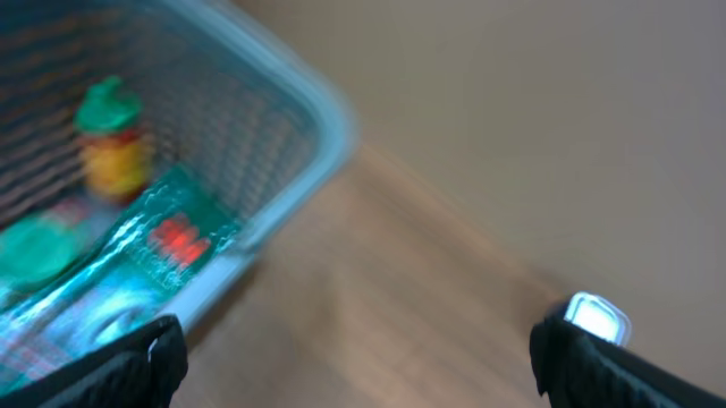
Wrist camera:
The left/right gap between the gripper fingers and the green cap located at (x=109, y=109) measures twenty-four centimetres to the left.
